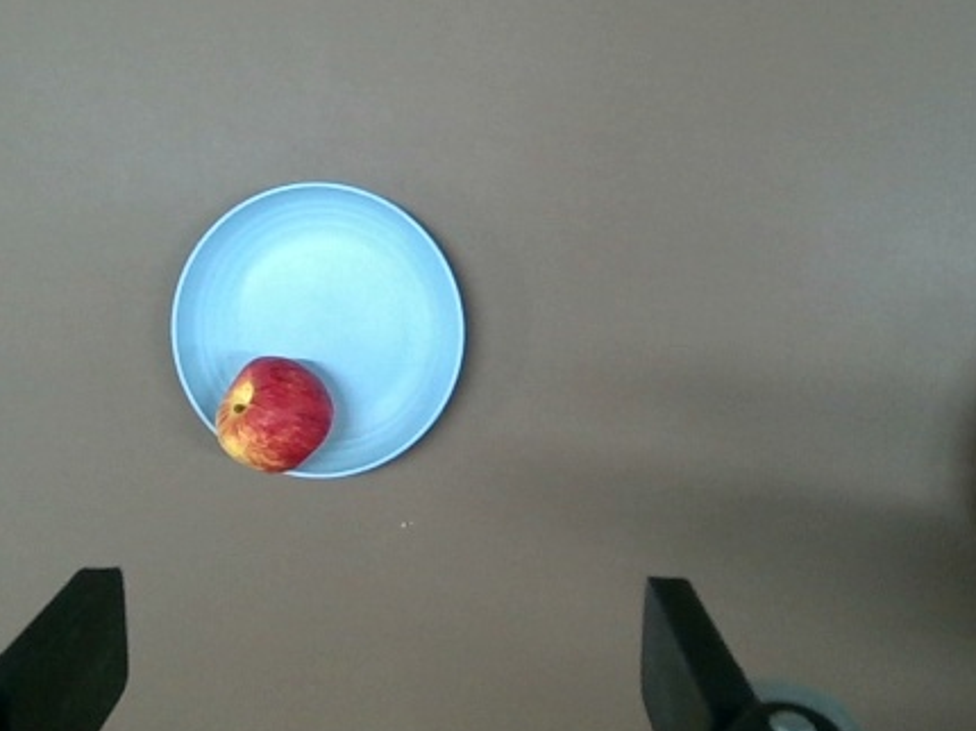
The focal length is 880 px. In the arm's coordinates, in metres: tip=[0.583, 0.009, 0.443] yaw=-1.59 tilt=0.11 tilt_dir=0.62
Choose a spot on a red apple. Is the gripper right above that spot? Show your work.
Red apple: pixel (278, 416)
Where the gripper would land: (468, 382)
Error right in the picture: about -0.120 m
Error up in the picture: about -0.013 m
Picture right, in the arm's axes = (cos(yaw), sin(yaw)) = (cos(-1.59), sin(-1.59)) = (-0.019, -1.000)
Picture up, in the arm's axes = (-sin(yaw), cos(yaw)) = (1.000, -0.019)
Move = error right * picture right + error up * picture up = -0.120 * (-0.019, -1.000) + (-0.013) * (1.000, -0.019) = (-0.011, 0.120) m
Goal = tip + move = (0.583, 0.009) + (-0.011, 0.120) = (0.572, 0.129) m
Distance to move = sqrt((-0.011)^2 + 0.120^2) = 0.121 m
Lined up (within 0.02 m)? 0.121 >= 0.02, so no
